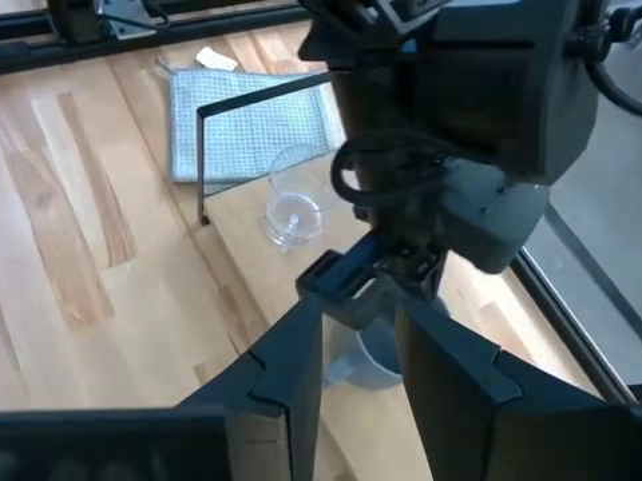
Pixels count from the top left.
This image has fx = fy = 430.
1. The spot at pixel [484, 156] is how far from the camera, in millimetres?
196 mm
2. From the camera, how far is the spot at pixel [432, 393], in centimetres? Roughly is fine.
8 cm
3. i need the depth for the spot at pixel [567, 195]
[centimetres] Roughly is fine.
187 cm
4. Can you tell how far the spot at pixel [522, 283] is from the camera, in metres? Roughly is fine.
0.56 m
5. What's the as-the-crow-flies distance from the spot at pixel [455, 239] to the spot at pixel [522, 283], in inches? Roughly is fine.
14 in
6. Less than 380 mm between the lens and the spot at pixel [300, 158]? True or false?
false
